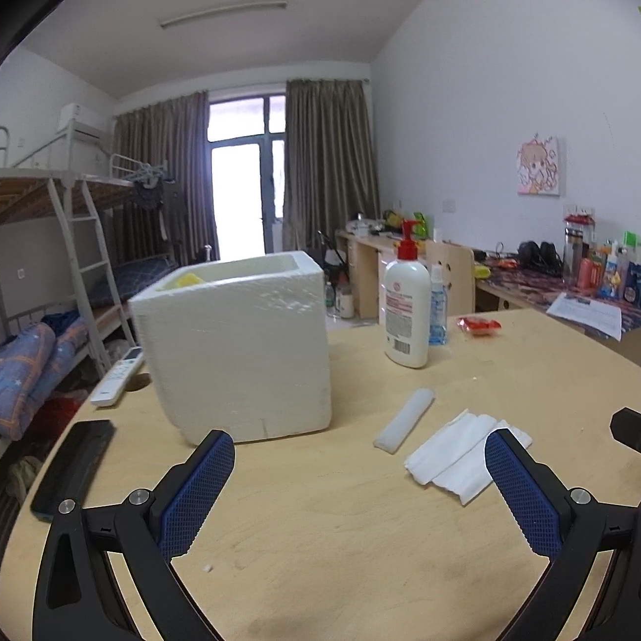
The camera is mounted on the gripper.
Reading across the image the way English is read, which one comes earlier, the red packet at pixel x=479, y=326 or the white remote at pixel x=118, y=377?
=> The white remote
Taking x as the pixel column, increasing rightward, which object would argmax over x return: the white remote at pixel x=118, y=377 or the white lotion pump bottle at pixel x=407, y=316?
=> The white lotion pump bottle
